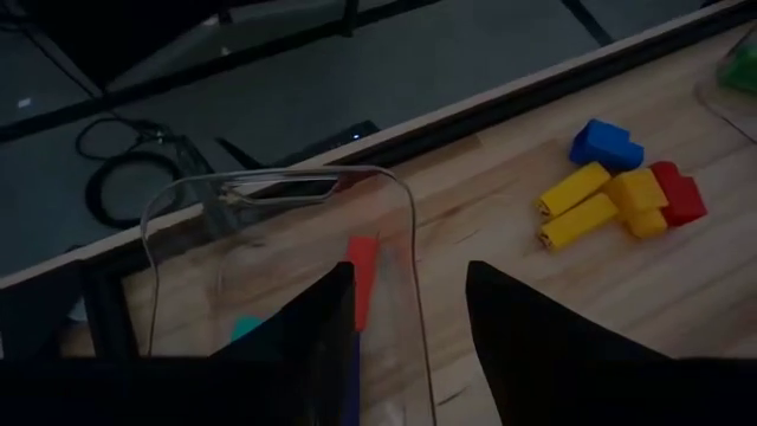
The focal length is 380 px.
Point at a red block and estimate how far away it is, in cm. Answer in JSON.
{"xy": [684, 211], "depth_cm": 33.4}
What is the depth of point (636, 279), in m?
0.34
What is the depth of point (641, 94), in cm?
42.1
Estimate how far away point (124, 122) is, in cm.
134.8
